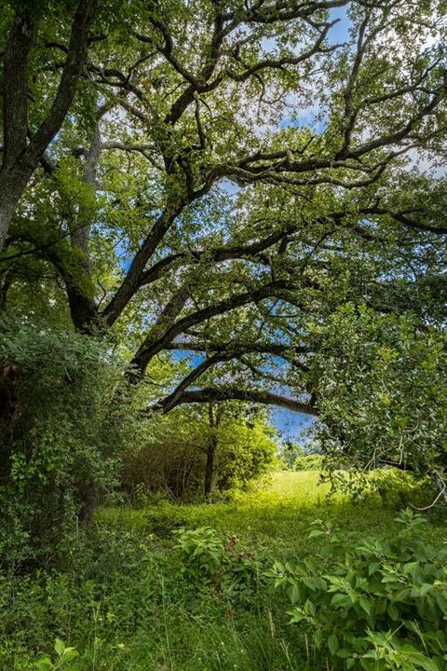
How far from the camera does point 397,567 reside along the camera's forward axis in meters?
2.32

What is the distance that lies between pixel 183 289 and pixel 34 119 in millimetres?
3600

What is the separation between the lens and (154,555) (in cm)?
505

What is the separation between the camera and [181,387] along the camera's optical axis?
9188 millimetres

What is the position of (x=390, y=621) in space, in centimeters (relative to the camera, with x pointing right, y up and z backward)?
(93, -158, -243)

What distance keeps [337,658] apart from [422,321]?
12.4ft

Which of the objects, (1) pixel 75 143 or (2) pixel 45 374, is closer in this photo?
(2) pixel 45 374

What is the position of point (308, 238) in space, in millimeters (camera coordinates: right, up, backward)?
(1412, 1612, -7250)

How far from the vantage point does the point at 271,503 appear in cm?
1255

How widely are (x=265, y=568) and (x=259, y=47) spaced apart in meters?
7.62

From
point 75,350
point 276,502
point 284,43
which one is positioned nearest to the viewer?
point 75,350

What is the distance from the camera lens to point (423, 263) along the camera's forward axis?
659 cm

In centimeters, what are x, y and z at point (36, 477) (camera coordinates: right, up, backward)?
(-228, -173, -534)

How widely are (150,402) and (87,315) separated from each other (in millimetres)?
2084

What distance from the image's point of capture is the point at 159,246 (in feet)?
27.7

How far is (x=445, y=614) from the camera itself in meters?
2.10

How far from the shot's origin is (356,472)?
312 centimetres

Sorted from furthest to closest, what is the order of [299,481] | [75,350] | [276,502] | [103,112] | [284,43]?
[299,481] > [276,502] > [103,112] > [284,43] > [75,350]

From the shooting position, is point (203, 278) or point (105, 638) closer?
point (105, 638)

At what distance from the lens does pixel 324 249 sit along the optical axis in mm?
7266

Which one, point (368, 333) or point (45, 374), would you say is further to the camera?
point (45, 374)

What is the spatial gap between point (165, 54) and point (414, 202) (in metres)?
4.71

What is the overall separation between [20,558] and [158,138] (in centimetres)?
569
